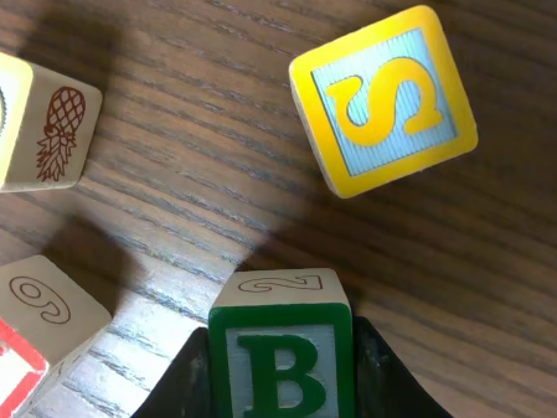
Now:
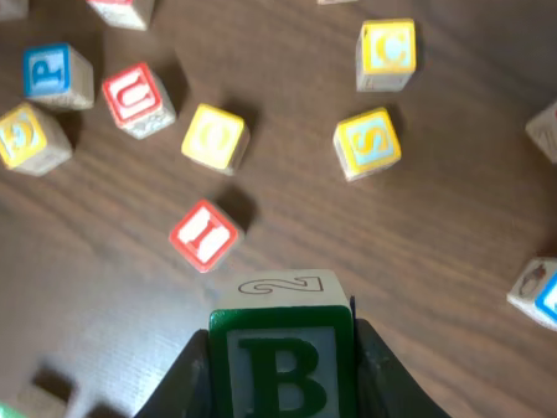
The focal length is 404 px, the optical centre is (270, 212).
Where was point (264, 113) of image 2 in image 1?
[131, 33]
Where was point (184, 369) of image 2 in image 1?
on the gripper
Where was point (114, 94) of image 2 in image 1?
out of view
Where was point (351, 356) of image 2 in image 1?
on the gripper
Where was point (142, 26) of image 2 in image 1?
out of view
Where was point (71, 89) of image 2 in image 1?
out of view
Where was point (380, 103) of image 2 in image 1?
out of view
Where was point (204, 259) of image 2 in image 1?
out of view
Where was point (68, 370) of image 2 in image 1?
out of view
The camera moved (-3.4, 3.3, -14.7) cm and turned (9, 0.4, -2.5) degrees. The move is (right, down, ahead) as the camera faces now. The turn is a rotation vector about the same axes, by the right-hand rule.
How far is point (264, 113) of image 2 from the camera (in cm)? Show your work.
In image 1: (131, 33)
Lens distortion: small
Without the rotation = (131, 33) rotated by (-9, -0.4, 2.5) degrees = (142, 99)
Parallax in x = 142 - 264 = -122 px
Pixels from centre = 142 - 270 = -128 px
Depth = (focal length * move right - pixels from centre * move ahead) / parallax = (404 * (-3.4) - (-128) * (-14.7)) / (-122) = (-1373.6 - 1881.6) / (-122) = -3255.2 / (-122) = 26.7 cm
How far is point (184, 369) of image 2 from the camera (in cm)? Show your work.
In image 1: it moves with the camera, so can't triangulate
Estimated depth ~ 7.2 cm
